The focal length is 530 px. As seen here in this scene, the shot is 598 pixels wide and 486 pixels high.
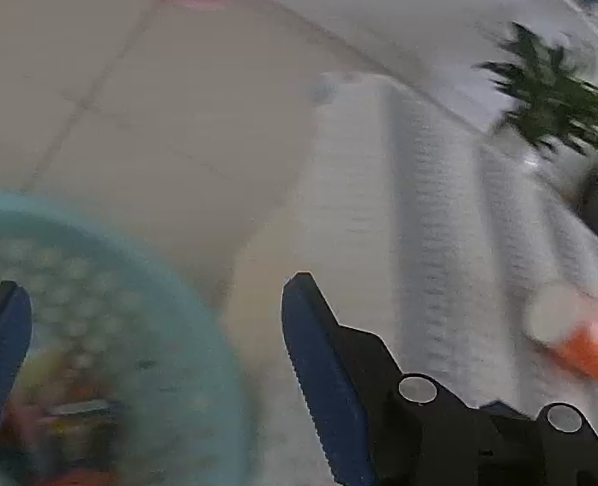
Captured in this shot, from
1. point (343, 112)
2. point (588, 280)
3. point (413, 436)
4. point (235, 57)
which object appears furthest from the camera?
point (235, 57)

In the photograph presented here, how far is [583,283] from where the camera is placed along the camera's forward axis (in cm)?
55.0

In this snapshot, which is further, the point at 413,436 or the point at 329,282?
the point at 329,282

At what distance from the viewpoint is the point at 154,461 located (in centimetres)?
33.9

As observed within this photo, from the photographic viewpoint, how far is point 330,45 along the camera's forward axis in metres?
1.582

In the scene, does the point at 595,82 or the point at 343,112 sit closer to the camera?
the point at 343,112

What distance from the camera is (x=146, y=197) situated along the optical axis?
80.1cm

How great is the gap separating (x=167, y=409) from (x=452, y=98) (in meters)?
1.712

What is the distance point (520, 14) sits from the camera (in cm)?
156.4

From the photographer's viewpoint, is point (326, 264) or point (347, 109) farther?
point (347, 109)

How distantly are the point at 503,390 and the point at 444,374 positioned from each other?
0.066 meters

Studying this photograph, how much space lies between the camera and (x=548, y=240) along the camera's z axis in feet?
1.808

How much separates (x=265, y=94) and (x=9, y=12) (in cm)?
60.1

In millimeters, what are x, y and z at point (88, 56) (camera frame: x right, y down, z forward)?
(-402, -362, 923)

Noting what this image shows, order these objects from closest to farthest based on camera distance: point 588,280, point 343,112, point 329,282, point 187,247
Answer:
point 329,282 → point 343,112 → point 588,280 → point 187,247

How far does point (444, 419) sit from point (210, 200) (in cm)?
82.5

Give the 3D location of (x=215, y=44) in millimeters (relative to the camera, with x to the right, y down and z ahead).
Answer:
(-191, -478, 1203)

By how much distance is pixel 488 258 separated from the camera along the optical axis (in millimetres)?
441

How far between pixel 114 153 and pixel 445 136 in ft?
1.768

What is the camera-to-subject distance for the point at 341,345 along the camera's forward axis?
0.096 m

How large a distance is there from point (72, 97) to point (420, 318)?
0.745 metres

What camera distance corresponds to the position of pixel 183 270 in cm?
76.1

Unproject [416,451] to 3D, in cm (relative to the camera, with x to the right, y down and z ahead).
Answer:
(1.9, 3.1, 7.5)
